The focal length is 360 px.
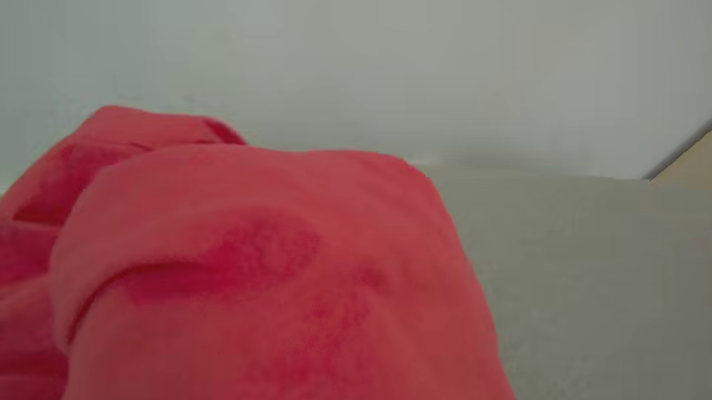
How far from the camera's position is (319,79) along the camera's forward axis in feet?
1.570

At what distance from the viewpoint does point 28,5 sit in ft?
1.087

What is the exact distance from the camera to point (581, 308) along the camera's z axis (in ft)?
0.843

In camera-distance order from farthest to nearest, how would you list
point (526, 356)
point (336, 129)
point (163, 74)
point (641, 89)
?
1. point (641, 89)
2. point (336, 129)
3. point (163, 74)
4. point (526, 356)

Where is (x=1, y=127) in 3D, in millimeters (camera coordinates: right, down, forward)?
(-435, -91, 400)

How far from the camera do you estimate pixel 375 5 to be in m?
0.431

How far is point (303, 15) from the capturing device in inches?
16.36

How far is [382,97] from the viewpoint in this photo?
0.523 m

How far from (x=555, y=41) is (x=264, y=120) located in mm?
423

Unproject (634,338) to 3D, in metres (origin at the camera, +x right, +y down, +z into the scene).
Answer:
(0.193, 0.096, 0.251)

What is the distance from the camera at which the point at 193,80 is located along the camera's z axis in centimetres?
43.2

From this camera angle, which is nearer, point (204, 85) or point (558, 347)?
point (558, 347)

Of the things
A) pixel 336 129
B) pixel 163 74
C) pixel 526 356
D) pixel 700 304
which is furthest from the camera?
pixel 336 129

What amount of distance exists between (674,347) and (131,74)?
57.3 cm

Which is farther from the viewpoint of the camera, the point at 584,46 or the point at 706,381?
the point at 584,46

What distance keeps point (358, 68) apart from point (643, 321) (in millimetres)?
399

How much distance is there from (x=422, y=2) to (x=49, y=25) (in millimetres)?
407

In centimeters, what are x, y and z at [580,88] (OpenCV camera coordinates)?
(35.7, -17.8, 60.5)

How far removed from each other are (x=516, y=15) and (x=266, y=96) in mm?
339

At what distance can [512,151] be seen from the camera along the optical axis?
0.675 metres

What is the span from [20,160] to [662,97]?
1024mm

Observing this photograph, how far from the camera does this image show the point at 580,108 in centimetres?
63.5

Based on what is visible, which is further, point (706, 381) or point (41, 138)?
point (41, 138)
